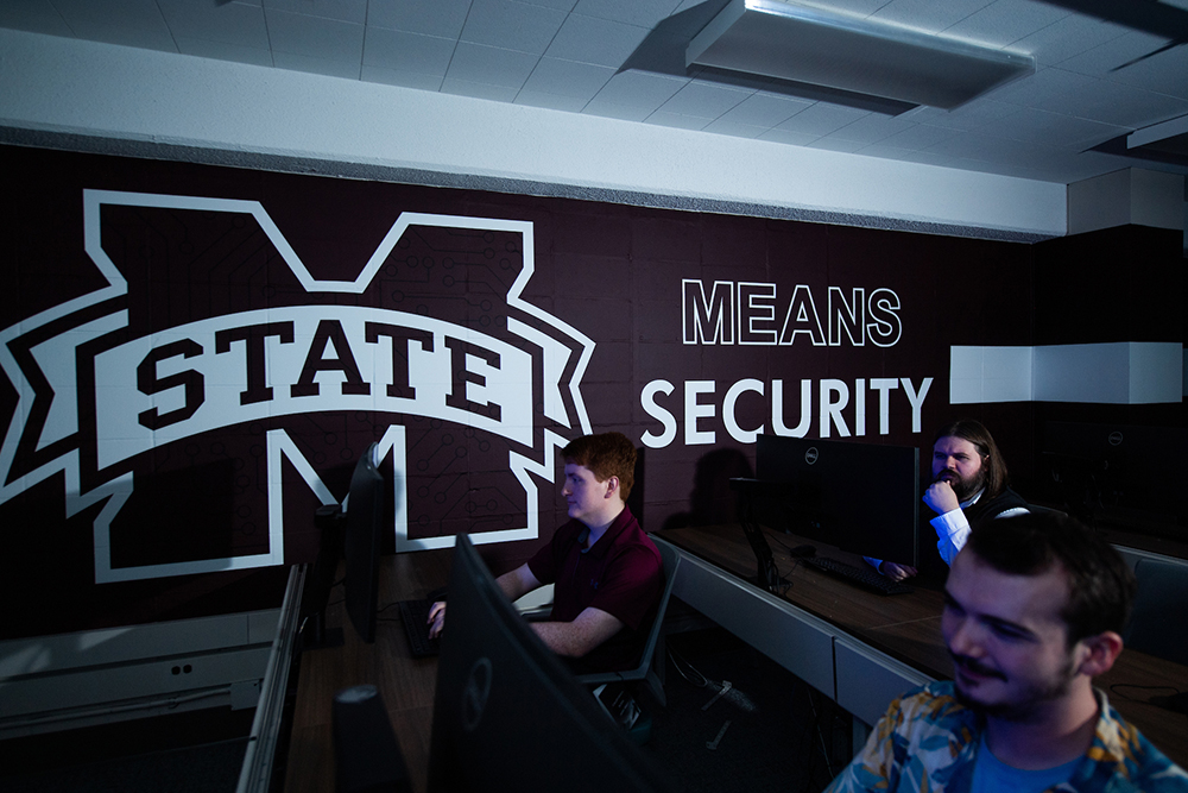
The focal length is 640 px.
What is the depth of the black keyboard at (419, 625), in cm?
191.2
